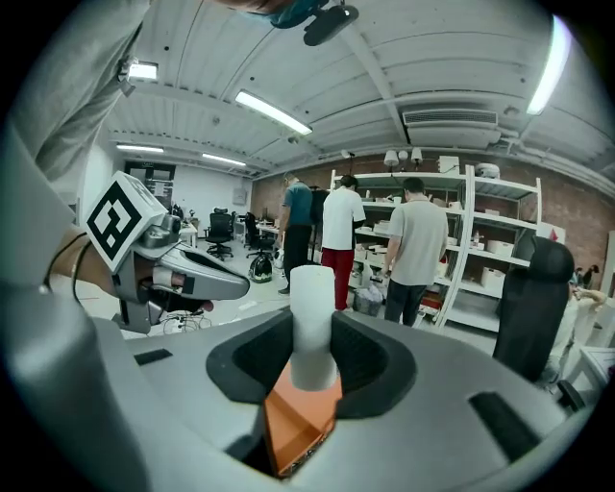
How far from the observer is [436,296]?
59.83 inches

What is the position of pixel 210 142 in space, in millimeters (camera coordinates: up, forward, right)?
(2428, 2721, -2514)

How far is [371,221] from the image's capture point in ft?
7.871

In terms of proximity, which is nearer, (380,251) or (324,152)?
(380,251)

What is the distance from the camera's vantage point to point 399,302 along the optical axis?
1.024 metres

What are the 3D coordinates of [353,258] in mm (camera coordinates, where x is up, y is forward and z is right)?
(-197, 1525, 439)

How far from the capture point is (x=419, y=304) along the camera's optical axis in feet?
3.379

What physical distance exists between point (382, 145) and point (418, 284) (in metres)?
2.393

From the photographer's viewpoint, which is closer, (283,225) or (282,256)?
(283,225)

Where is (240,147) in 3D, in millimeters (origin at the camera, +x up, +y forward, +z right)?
(2400, 3108, -1848)

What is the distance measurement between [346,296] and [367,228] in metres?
1.008

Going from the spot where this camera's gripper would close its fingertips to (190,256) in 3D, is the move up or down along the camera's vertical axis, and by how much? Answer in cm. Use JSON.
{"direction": "up", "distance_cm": 3.4}

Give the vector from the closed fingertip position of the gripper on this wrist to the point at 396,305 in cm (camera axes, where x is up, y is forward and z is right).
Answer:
(-47.8, 93.0, 69.7)

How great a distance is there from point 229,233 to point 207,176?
2683 mm

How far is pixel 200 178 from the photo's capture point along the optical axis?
12.999 feet

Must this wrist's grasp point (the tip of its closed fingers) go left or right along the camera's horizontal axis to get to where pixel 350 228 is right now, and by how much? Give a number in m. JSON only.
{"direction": "right", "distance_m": 0.391}

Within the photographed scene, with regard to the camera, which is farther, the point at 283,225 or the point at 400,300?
the point at 283,225

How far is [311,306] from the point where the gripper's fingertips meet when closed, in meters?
0.016

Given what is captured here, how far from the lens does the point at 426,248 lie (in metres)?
0.888

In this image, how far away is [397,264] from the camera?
1.009m

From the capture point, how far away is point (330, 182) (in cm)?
303.6

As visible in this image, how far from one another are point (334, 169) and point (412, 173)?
179.7 cm

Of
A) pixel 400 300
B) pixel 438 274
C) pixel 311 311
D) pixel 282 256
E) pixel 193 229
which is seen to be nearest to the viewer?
pixel 311 311

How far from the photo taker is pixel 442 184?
4.878 ft

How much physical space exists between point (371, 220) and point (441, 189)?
1.225m

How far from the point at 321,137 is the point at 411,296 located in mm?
3091

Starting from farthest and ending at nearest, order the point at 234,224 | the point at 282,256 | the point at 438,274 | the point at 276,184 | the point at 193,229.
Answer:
the point at 234,224 → the point at 276,184 → the point at 282,256 → the point at 193,229 → the point at 438,274
